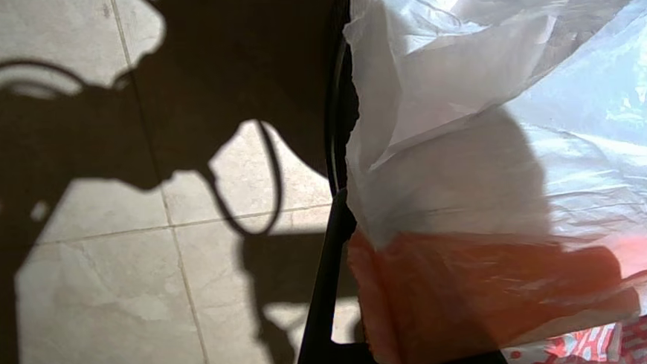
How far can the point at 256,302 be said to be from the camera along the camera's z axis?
1.672 feet

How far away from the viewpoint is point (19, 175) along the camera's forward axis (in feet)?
1.426

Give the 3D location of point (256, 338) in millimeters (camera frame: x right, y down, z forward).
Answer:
(-75, 173, 526)

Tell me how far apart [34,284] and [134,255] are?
0.336 ft

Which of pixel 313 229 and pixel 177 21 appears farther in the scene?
pixel 313 229

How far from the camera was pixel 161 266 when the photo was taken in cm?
48.2

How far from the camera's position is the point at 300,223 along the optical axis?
0.484 m

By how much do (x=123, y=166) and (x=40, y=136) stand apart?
7.2 centimetres

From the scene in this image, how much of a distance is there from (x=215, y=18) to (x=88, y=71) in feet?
0.379

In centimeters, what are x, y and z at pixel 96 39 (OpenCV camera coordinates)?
(-18.5, -11.6, 40.5)

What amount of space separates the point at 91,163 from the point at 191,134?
0.307 ft

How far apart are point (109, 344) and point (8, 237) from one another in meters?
0.148

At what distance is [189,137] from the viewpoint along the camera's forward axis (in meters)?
0.441

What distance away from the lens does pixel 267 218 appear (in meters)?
0.477

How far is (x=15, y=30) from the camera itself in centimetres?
39.6

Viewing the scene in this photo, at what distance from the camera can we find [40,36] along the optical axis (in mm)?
399

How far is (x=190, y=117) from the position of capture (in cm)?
43.5

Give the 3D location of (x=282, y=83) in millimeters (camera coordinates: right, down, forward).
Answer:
(-36, -86, 434)

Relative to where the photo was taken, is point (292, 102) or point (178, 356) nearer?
point (292, 102)
